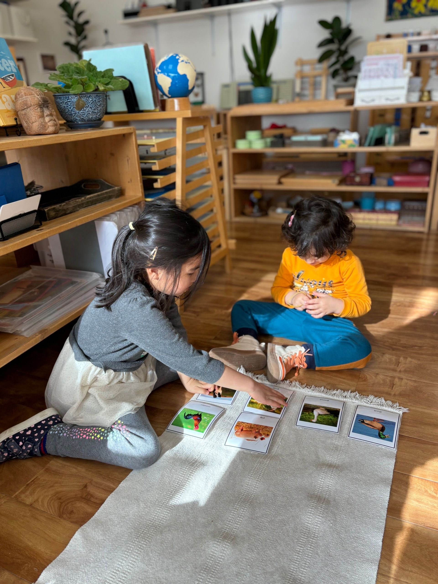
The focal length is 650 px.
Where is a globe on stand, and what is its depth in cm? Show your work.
Position in the image: (175, 80)
Endpoints: (173, 52), (178, 110)
Apparent size = sqrt((178 - 173)^2 + (110 - 52)^2) = 58 px
Actual size ≈ 18.6 cm
Distance = focal length * actual size / apparent size = 650 * 18.6 / 58 = 208.4 cm
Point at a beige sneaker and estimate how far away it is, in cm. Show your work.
Position in the image: (242, 353)
Endpoints: (209, 351), (265, 354)
Apparent size = sqrt((265 - 209)^2 + (354 - 351)^2) = 56 px
Actual size ≈ 15.8 cm
Distance = focal length * actual size / apparent size = 650 * 15.8 / 56 = 183.4 cm
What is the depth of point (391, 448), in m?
1.526
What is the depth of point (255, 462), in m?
1.514
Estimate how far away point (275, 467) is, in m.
1.495
